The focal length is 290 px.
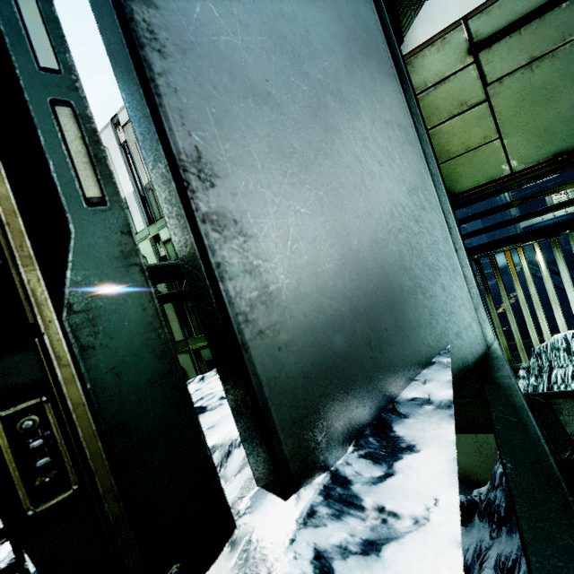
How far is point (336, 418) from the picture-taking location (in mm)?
912

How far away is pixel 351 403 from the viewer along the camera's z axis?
0.96 metres

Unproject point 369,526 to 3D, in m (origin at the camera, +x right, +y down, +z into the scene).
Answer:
(0.19, 0.55, 0.66)

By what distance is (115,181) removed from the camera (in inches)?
28.7

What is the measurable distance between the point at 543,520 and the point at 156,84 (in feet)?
5.05

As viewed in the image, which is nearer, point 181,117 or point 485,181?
point 181,117

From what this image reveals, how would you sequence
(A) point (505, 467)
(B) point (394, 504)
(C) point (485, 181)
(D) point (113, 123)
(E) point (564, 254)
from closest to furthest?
(B) point (394, 504) → (A) point (505, 467) → (C) point (485, 181) → (D) point (113, 123) → (E) point (564, 254)

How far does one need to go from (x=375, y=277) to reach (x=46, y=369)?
1.07 m

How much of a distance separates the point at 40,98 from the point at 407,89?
194 centimetres

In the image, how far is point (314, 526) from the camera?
0.67 metres

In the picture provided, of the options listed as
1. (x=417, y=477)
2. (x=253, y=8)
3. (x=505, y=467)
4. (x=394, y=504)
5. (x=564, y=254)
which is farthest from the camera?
(x=564, y=254)

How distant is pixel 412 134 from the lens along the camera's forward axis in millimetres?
1721

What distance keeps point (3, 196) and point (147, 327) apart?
39 cm

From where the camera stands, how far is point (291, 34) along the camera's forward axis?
3.83 feet

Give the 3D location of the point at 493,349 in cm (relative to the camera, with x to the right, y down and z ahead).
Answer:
(130, 39, 180)

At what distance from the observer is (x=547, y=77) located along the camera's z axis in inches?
113

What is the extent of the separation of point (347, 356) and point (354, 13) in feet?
6.00

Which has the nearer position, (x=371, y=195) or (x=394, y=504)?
(x=394, y=504)

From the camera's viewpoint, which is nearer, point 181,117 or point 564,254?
point 181,117

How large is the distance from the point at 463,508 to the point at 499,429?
1234mm

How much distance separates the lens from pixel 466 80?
3.18 meters

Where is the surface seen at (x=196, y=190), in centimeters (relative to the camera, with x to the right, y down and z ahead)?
(-24, -26, 77)

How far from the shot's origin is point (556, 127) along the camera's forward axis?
2.91 m
